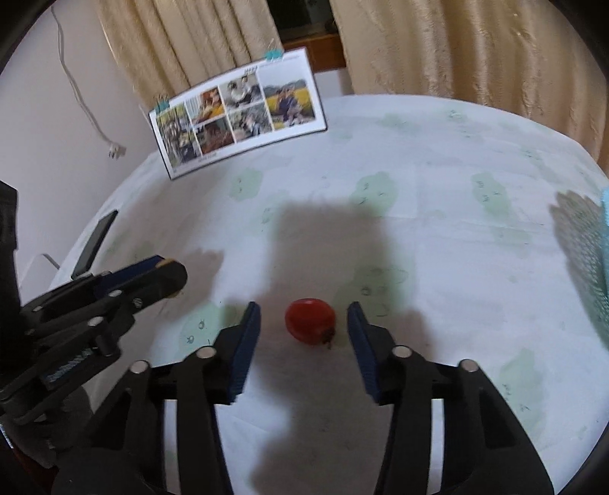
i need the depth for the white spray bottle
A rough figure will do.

No white spray bottle in view, so I can't say.

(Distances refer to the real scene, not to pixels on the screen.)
Straight-line distance, the spot at pixel (298, 198) to the spot at pixel (260, 225)? A rough figure will do.

5 cm

